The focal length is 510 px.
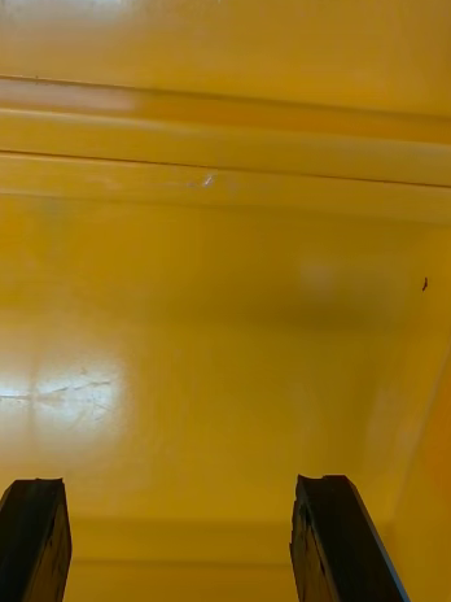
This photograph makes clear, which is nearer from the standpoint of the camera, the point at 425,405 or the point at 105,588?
the point at 425,405

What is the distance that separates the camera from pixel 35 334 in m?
0.27

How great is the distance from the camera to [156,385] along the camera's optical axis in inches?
11.62

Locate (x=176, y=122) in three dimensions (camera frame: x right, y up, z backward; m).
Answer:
(-0.017, 0.062, -0.171)

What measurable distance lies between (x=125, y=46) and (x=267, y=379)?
7.58 inches

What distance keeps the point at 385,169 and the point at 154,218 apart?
11.3cm

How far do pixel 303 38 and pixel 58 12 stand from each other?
0.11 metres

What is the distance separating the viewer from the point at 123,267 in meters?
0.26

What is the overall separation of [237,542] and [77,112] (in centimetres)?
30.2

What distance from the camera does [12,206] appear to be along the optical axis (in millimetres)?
239

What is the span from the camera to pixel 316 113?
0.737 ft

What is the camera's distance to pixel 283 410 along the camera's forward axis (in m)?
0.31

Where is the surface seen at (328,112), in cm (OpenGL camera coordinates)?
(4.8, 8.7, -23.2)

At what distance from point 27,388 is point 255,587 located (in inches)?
8.19

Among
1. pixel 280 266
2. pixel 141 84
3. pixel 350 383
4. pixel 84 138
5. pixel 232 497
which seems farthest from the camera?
pixel 232 497

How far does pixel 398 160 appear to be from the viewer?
0.604ft

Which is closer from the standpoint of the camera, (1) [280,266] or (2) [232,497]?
(1) [280,266]

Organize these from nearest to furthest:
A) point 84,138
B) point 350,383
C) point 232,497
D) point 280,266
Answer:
point 84,138 < point 280,266 < point 350,383 < point 232,497

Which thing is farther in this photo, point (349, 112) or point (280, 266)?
point (280, 266)

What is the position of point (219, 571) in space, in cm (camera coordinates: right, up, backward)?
(-0.5, -18.3, -36.3)

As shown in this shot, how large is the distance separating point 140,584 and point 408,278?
0.860 feet

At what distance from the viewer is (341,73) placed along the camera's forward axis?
22.9cm

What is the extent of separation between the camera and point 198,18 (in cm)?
21.2
